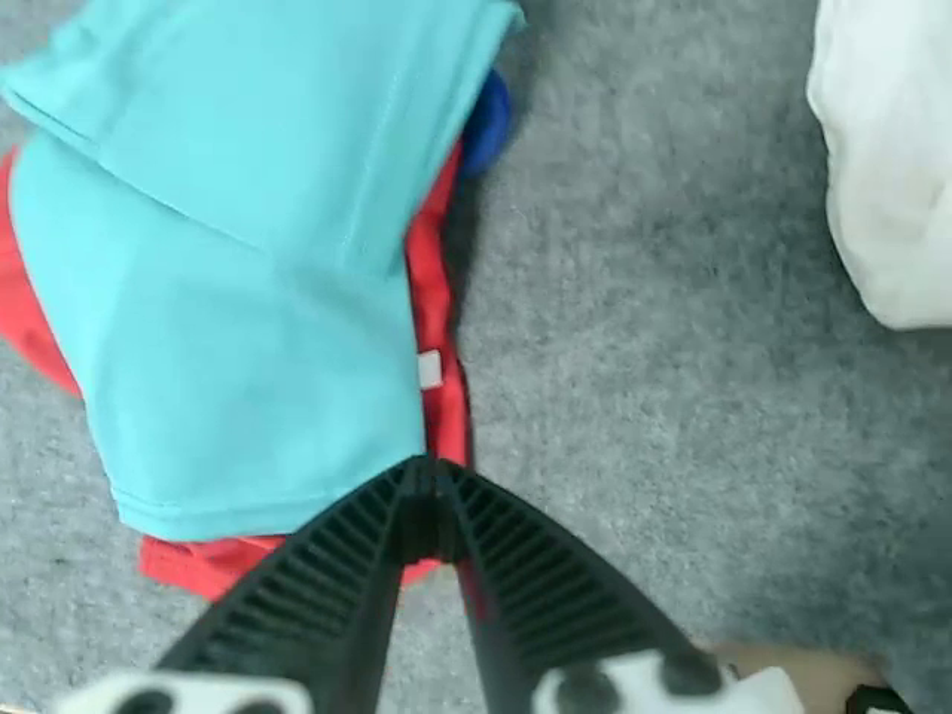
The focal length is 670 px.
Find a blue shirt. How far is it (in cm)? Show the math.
Position in the image: (490, 112)
Opposite edges: (466, 177), (507, 86)
Span in the image = √((507 − 466)² + (177 − 86)²) = 100 px
Physical span ≈ 3.5 cm
Distance from the camera = focal length × physical span ÷ span in the image = 670 × 3.5 ÷ 100 = 23.4 cm
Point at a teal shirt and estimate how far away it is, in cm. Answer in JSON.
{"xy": [255, 284], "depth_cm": 21.4}
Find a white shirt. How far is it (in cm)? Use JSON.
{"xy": [893, 165], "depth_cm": 21.0}
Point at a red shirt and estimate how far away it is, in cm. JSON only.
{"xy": [442, 350], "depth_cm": 25.3}
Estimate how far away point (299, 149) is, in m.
0.200
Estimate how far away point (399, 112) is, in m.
0.198
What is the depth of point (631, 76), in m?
0.246
